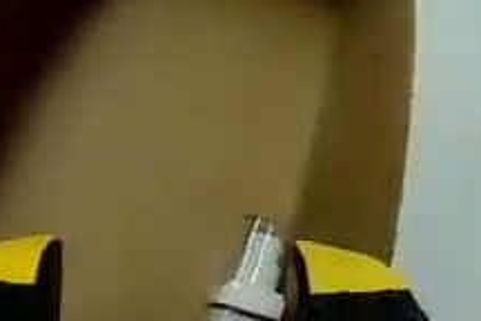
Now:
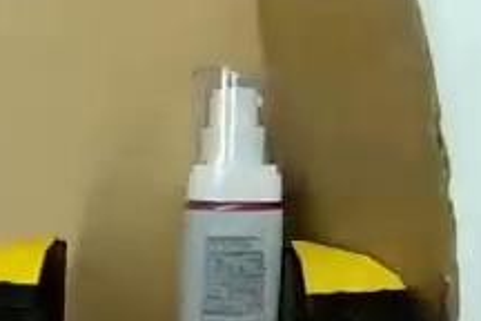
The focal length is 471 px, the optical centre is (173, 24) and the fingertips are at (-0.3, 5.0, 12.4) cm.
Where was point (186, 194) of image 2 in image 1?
[214, 297]
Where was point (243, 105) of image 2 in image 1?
[271, 248]
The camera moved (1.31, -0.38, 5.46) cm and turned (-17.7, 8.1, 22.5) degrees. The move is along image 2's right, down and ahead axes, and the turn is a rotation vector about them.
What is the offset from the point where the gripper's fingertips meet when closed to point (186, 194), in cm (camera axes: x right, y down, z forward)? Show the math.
In image 1: (214, 297)
Lens distortion: too large to triangulate
Estimated depth ≈ 11.1 cm
Right of the camera ≈ 0.3 cm
Down from the camera ≈ 4.2 cm
Offset = (right, down, depth) − fingertips = (0.3, 4.2, 11.1) − (-0.3, 5.0, 12.4) = (0.6, -0.8, -1.3) cm
Between the fingers? yes
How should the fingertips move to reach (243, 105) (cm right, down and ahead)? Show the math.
In image 1: (271, 248)
Lens distortion: too large to triangulate
Estimated depth ≈ 13.0 cm
Right of the camera = (x − centre x) × depth / focal length = (243 − 173) × 13.0 / 471 = 1.9 cm
Down from the camera = (y − centre y) × depth / focal length = (105 − 24) × 13.0 / 471 = 2.2 cm
Offset = (right, down, depth) − fingertips = (1.9, 2.2, 13.0) − (-0.3, 5.0, 12.4) = (2.2, -2.8, 0.6) cm
Between the fingers? no
